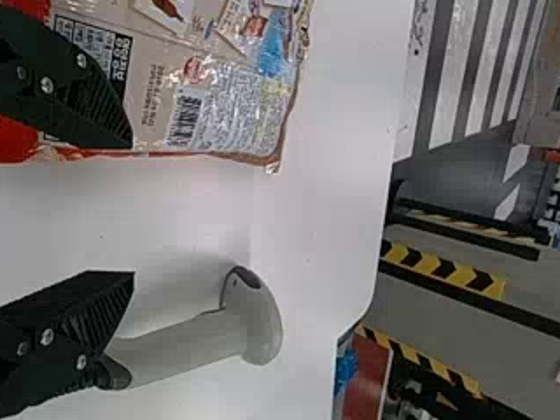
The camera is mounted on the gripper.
Looking through the camera, the bag at (223, 109) is about 9.6 in away.
As far as I can tell, the scanner handle at (179, 350) is 10.6 in from the camera.
As for the spot at (256, 56) and the spot at (310, 65), the farther away is the spot at (310, 65).
In camera coordinates, the spot at (111, 387) has a depth of 9.1 in.
The range from the camera to the spot at (259, 146) is 11.6 in.
